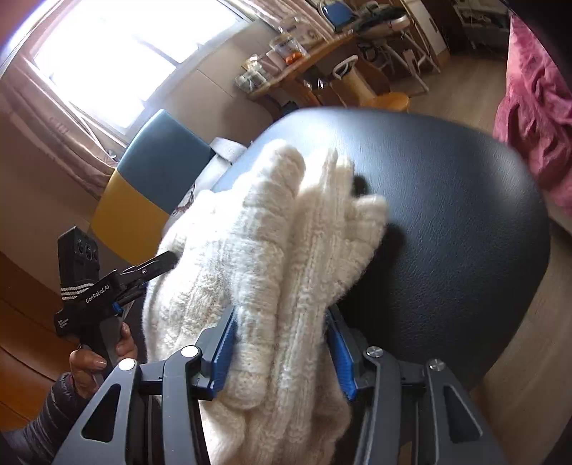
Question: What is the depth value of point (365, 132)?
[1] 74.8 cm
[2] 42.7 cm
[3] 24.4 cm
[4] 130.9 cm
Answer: 3

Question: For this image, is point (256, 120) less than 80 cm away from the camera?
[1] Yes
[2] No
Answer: 2

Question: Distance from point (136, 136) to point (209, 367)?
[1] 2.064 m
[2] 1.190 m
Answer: 2

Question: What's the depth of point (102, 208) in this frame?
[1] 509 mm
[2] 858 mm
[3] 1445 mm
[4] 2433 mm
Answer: 2

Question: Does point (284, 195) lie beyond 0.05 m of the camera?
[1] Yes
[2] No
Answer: 1

